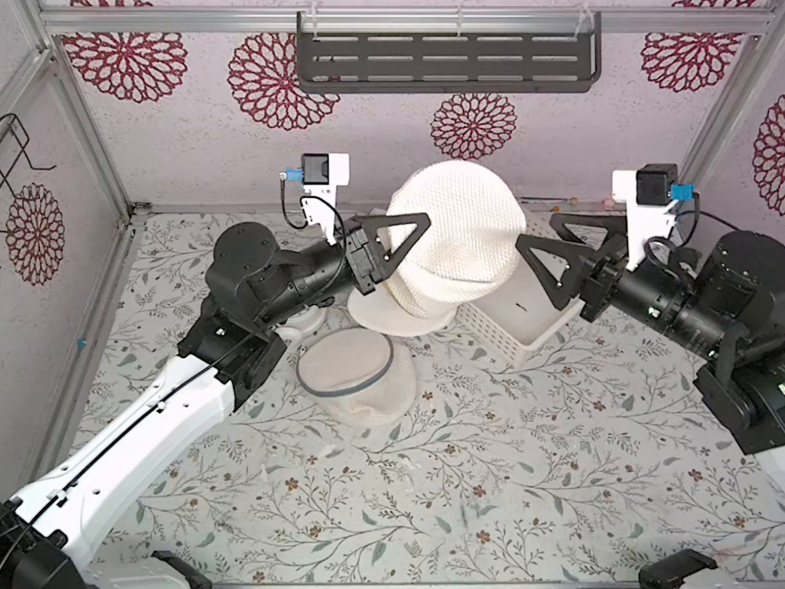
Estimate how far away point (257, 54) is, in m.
1.024
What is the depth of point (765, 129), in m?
1.010
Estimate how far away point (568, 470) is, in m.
0.884
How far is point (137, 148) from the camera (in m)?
1.153
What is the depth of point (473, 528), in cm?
83.3
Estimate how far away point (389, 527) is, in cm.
83.5
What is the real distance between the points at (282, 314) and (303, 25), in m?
0.559
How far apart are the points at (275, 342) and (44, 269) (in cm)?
65.0
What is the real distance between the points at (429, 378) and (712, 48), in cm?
76.3
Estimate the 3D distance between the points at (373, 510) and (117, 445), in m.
0.487
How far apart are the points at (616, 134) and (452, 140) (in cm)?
32.6
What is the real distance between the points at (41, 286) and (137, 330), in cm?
17.2
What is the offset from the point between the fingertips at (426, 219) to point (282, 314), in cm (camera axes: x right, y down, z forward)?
-14.8, 9.8, -4.0
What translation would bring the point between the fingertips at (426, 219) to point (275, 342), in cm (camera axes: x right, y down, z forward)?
-15.0, 12.2, -6.4
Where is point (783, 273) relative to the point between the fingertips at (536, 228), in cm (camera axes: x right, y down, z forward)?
14.0, 4.3, -16.7
